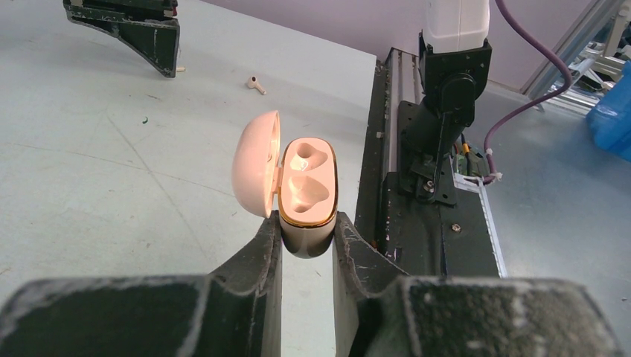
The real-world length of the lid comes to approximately 3.8 centimeters.
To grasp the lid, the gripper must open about 1.6 centimeters.
